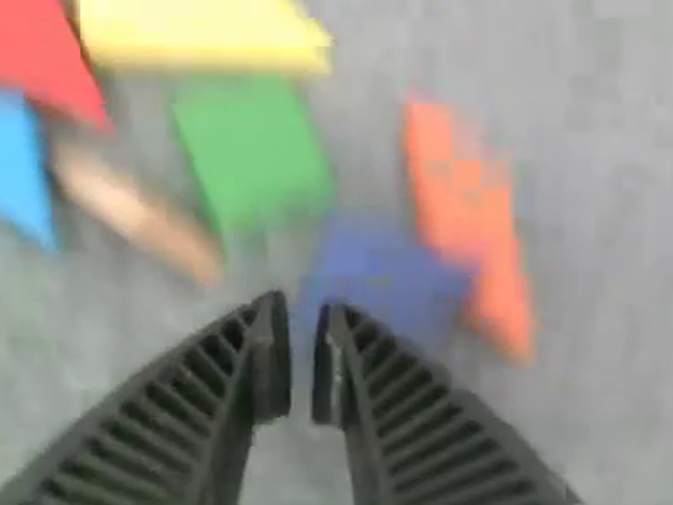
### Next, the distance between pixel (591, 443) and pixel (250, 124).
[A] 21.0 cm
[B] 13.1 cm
B

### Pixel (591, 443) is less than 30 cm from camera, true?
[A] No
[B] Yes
B

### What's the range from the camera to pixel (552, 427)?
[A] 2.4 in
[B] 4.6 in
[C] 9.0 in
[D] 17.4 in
C

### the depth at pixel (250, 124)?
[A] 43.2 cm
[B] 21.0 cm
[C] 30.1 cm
B

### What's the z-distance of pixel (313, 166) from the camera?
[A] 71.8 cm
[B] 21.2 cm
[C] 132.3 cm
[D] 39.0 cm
B

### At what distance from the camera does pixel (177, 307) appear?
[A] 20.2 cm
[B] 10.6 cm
A

